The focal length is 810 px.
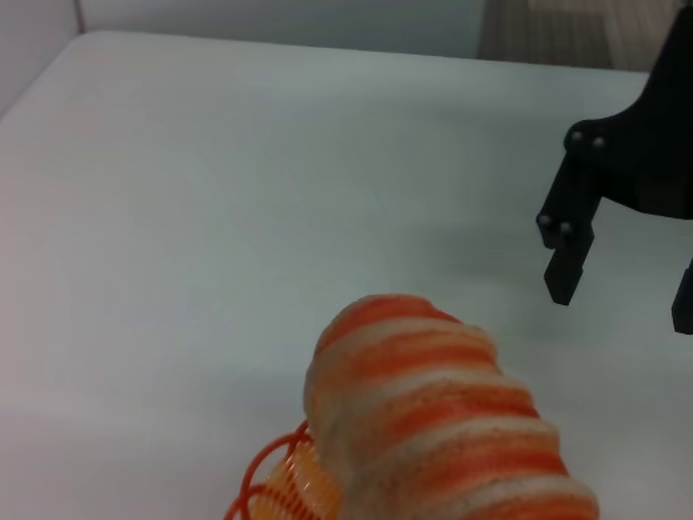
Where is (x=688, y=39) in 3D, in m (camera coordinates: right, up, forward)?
(0.129, 0.083, 0.311)

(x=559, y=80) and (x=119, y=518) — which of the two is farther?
(x=559, y=80)

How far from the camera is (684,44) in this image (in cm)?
31.1

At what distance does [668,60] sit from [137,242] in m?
0.31

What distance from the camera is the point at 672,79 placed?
31.0cm

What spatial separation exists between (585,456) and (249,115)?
1.177ft

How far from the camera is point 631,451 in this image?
0.38 m

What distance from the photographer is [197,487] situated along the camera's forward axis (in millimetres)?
360

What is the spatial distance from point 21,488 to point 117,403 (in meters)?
0.06

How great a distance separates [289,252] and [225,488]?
0.17 meters

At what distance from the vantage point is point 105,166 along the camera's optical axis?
1.820 feet

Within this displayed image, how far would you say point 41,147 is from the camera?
57.1cm

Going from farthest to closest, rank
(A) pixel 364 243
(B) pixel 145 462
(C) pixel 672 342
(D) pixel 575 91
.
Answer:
1. (D) pixel 575 91
2. (A) pixel 364 243
3. (C) pixel 672 342
4. (B) pixel 145 462

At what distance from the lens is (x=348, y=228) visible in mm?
508

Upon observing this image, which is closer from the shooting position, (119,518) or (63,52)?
(119,518)

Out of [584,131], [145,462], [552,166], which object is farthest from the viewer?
[552,166]

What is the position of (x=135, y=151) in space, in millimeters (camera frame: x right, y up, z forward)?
(-147, 76, 570)

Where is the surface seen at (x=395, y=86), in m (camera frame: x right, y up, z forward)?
(0.039, 0.139, 0.654)

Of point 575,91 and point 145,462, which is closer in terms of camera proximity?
point 145,462

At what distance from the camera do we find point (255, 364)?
16.43 inches

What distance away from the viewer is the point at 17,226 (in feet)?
1.65

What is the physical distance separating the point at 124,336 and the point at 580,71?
44.4 cm

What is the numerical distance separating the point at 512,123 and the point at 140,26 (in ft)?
1.10
